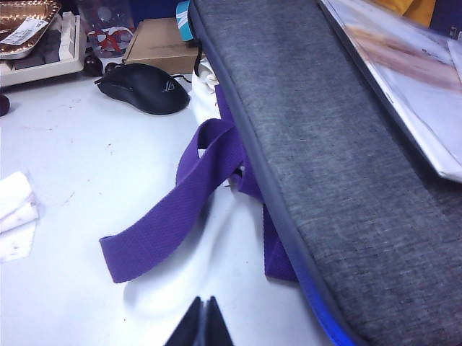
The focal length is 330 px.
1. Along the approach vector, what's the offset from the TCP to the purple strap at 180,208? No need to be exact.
5 inches
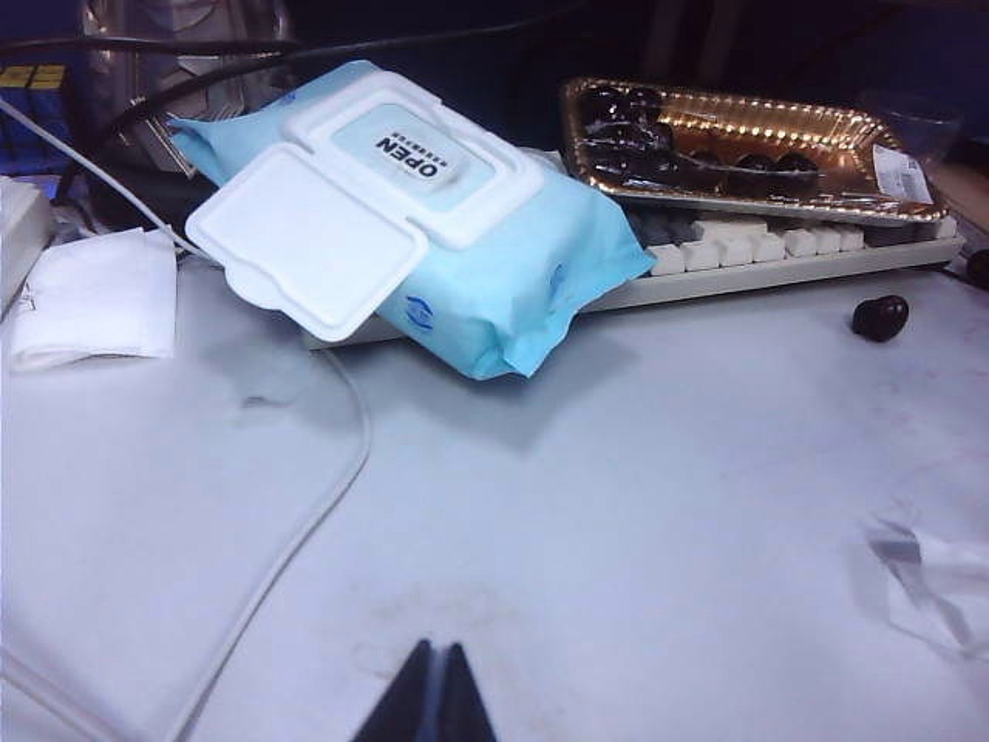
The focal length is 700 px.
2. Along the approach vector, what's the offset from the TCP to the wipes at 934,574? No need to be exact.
6 inches
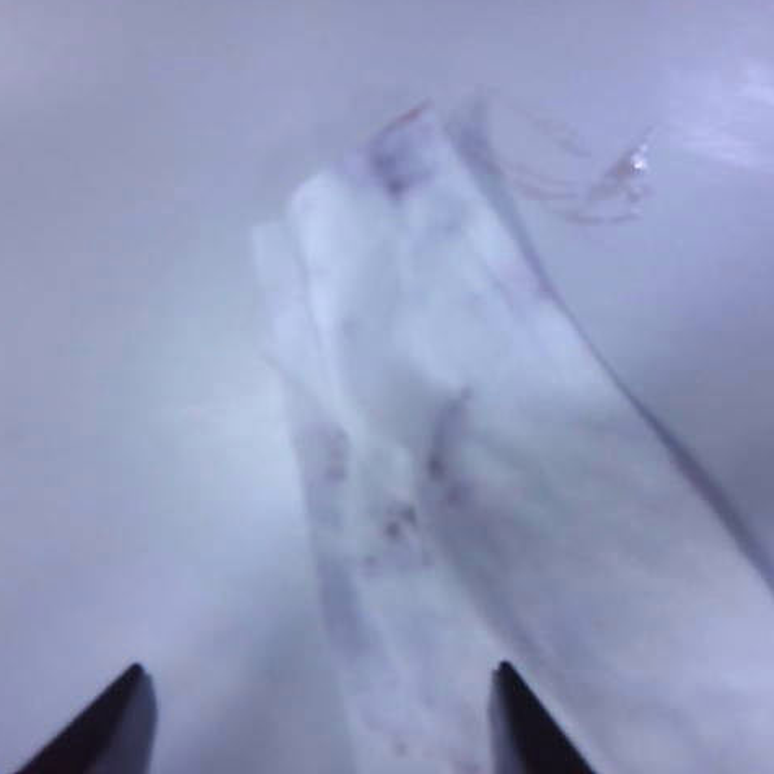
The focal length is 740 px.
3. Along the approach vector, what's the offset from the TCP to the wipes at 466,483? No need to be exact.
2 inches
